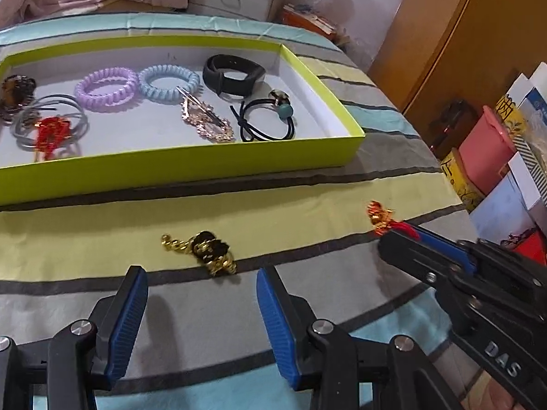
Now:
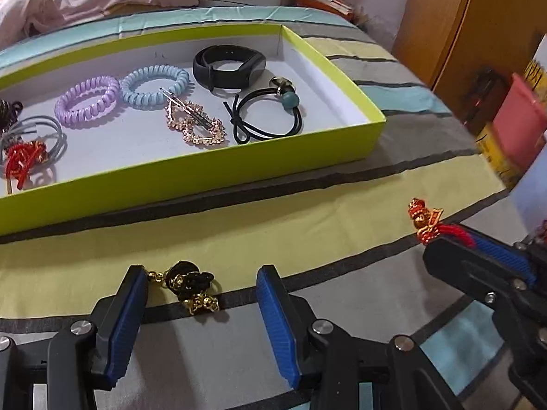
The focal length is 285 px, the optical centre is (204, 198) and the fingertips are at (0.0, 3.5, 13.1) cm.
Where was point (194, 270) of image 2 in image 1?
[215, 239]
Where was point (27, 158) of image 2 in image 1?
[59, 130]
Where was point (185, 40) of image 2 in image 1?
[197, 46]
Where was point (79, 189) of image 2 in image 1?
[104, 164]
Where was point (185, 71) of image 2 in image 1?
[196, 74]
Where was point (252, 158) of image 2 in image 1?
[255, 154]
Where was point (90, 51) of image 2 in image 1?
[107, 42]
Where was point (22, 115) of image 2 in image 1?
[38, 92]
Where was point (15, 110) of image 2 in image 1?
[31, 86]
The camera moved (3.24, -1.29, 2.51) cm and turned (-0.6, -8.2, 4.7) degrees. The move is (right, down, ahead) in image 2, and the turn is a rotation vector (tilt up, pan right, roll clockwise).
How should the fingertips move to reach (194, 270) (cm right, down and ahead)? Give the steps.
Match in image 1: (215, 239)
Lens distortion: small
With the camera's turn undone = (215, 239) rotated by (0.6, 8.2, -4.7) degrees = (260, 234)
Parallax in x = 260 - 194 = 66 px
Pixels from centre = 260 - 204 = 56 px
Depth = (focal length * move right - pixels from centre * move ahead) / parallax = (285 * 3.24 - 56 * 2.51) / 66 = (923.4 - 140.56) / 66 = 782.84 / 66 = 11.9 cm
Right of the camera = (x - centre x) * depth / focal length = (194 - 204) * 11.9 / 285 = -0.4 cm
Down from the camera = (y - centre y) * depth / focal length = (270 - 198) * 11.9 / 285 = 3.0 cm
From the fingertips = (right, down, depth) - fingertips = (-0.4, 3.0, 11.9) - (0.0, 3.5, 13.1) = (-0.4, -0.5, -1.2) cm
Between the fingers? yes
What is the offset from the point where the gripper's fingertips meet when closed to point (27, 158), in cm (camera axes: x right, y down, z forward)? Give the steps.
Match in image 1: (59, 130)
Lens distortion: too large to triangulate
Estimated depth ~ 14.5 cm
Right of the camera ~ -10.5 cm
Down from the camera ~ -2.4 cm
From the fingertips = (right, down, depth) - fingertips = (-10.5, -2.4, 14.5) - (0.0, 3.5, 13.1) = (-10.5, -5.9, 1.4) cm
Between the fingers? no
